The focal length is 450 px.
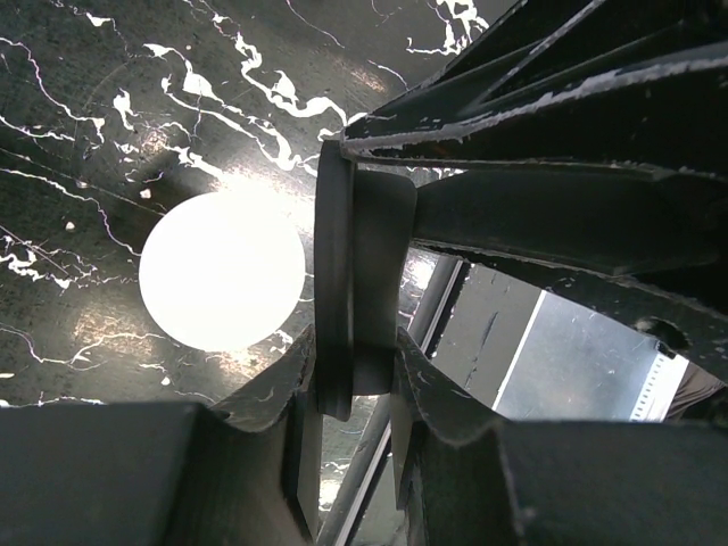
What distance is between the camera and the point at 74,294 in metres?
0.285

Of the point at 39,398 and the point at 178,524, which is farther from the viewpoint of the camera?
the point at 39,398

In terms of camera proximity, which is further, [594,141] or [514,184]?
[514,184]

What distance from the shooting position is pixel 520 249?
0.324 feet

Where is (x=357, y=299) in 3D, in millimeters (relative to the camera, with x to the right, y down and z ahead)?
(-2, 6, 109)

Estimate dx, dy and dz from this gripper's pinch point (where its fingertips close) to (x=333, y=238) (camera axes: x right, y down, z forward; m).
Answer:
(-0.005, -0.028, -0.048)

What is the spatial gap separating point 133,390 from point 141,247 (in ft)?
0.342

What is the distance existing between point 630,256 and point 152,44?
0.303 metres

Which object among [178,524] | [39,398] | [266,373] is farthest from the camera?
[39,398]

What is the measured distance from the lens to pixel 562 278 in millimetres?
100

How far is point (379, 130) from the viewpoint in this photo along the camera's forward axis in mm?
107

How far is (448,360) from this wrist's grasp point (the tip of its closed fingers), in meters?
0.339

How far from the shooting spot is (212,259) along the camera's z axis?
9.25 inches

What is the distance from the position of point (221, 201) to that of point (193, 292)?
5.0 cm

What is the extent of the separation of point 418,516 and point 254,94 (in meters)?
0.308

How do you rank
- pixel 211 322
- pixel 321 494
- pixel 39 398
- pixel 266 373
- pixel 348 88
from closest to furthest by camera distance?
1. pixel 266 373
2. pixel 211 322
3. pixel 39 398
4. pixel 348 88
5. pixel 321 494

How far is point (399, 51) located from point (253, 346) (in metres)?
0.270

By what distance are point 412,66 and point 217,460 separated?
0.389 metres

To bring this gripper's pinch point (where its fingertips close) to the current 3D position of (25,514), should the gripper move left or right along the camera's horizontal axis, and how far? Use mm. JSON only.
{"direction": "left", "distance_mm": 21}

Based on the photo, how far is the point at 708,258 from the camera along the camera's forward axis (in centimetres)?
7.9

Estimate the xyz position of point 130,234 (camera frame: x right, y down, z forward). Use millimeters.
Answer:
(-157, -28, 294)

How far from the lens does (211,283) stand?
237mm

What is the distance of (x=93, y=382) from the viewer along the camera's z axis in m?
0.302

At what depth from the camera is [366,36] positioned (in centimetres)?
34.7

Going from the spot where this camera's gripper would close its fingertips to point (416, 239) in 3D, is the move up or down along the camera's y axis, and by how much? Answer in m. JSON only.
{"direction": "up", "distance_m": 0.030}

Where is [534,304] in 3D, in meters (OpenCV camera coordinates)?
(0.196, 0.032, 0.516)

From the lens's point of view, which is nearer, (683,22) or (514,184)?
(683,22)
